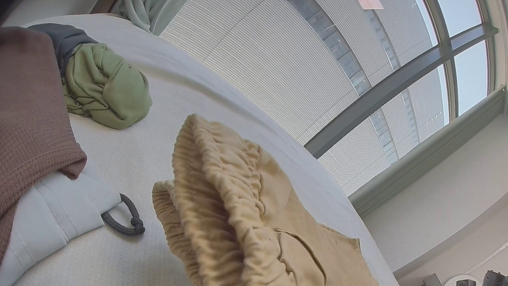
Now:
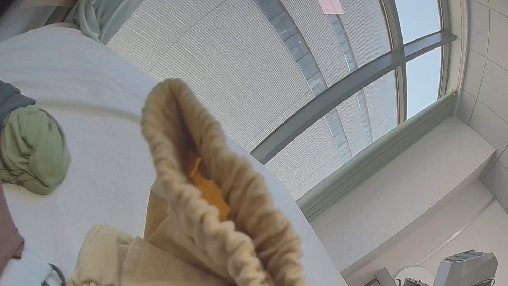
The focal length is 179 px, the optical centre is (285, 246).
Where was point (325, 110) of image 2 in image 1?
[371, 109]
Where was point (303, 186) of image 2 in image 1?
[349, 187]
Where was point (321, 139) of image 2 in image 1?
[368, 138]
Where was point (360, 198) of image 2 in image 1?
[407, 200]
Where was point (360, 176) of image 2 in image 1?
[408, 177]
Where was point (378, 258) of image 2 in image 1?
[429, 263]
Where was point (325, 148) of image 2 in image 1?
[372, 148]
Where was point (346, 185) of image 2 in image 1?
[394, 186]
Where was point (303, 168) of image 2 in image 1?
[350, 169]
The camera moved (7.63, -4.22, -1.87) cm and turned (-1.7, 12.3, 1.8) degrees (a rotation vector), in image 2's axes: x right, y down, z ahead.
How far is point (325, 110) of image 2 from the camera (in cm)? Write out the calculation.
In image 1: (371, 109)
Lens distortion: too large to triangulate
Depth by eye ≈ 118.3 cm
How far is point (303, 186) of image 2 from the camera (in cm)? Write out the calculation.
In image 1: (349, 187)
Lens distortion: small
With the camera's turn undone = (349, 187) rotated by (1.7, -12.3, -1.8) degrees = (307, 183)
Disparity in x = 307 - 303 = 4 px, too small to triangulate
Depth by eye ≈ 195.0 cm
